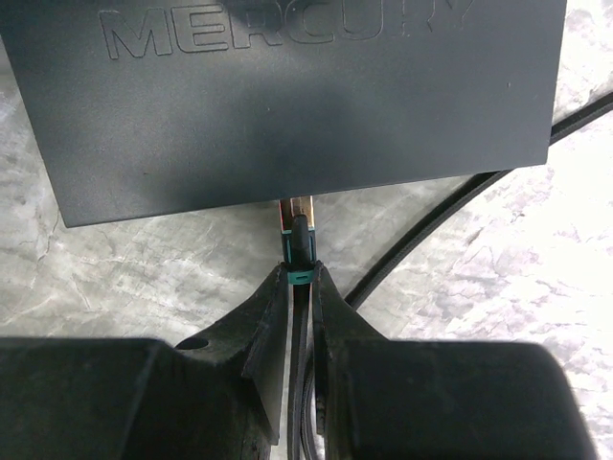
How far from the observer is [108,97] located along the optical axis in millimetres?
104

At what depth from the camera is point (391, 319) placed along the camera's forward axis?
17.3cm

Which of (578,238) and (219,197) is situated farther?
(578,238)

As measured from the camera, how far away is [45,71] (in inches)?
3.93

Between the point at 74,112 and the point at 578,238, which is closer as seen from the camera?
the point at 74,112

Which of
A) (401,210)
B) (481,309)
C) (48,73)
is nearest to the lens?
(48,73)

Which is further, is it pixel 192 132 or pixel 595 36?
pixel 595 36

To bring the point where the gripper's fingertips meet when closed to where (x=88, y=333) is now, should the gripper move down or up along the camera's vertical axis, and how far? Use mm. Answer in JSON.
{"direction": "down", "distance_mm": 24}

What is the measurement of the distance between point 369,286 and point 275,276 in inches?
2.10

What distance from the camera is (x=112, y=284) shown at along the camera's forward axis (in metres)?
0.146

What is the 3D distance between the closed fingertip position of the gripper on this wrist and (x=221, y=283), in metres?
0.032

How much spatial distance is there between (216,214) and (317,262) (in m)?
0.042

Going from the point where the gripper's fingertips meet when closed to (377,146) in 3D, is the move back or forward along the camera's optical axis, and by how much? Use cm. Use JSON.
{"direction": "back", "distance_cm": 3.2}

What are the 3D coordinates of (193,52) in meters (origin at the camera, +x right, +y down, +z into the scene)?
(-0.033, -0.048, 0.102)

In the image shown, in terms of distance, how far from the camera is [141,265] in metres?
0.145

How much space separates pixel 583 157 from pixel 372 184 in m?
0.106

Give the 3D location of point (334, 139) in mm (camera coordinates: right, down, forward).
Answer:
(6, -27, 114)

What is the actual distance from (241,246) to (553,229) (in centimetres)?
13.9

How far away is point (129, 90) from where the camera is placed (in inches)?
4.10

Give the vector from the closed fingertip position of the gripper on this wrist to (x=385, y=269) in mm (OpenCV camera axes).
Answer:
(36, -1, 13)

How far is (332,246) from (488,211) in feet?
0.227

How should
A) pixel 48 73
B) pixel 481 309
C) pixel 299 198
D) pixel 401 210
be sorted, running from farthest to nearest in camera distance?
pixel 481 309, pixel 401 210, pixel 299 198, pixel 48 73

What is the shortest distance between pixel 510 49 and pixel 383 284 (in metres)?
0.099

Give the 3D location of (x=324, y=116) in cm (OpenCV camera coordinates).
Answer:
(0.3, -3.3, 11.2)

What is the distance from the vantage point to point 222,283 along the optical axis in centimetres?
15.3

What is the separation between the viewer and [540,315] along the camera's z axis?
0.615ft

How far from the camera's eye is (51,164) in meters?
0.106
